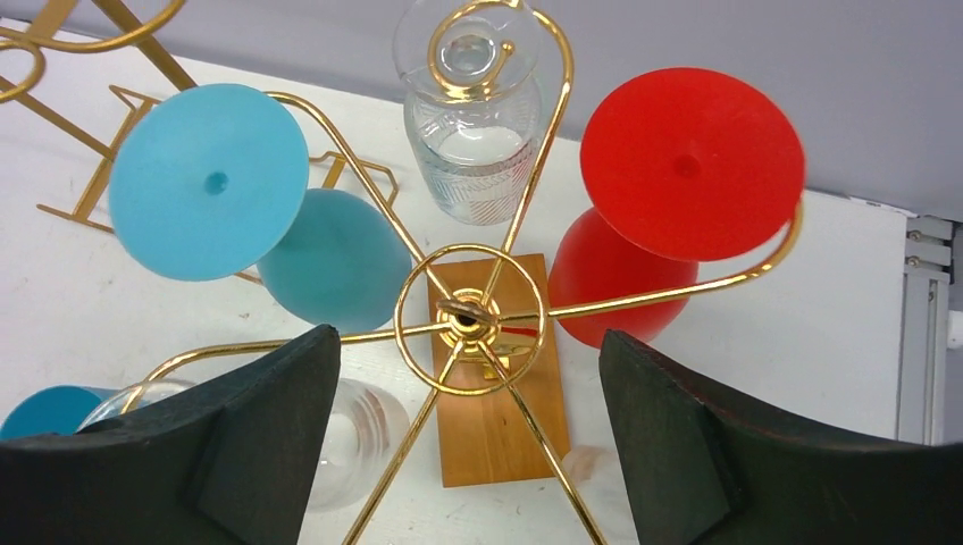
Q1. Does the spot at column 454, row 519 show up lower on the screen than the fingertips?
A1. Yes.

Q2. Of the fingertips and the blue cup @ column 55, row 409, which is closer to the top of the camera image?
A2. The fingertips are closer to the top edge than the blue cup @ column 55, row 409.

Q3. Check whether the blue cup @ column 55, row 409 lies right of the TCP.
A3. No

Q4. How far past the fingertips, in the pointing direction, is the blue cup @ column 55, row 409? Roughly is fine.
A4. That'd be 7 cm.

